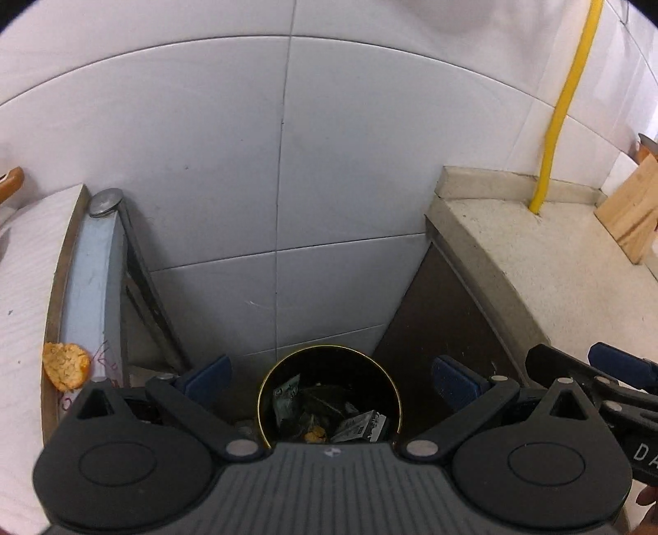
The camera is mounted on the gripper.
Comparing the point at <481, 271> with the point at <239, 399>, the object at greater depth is the point at <239, 399>.
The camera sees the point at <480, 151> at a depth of 0.340 metres.
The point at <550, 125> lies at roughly 0.320 metres from the camera.
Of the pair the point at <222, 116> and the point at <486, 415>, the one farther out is the point at <222, 116>.
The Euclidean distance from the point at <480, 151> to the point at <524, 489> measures 0.403 metres.
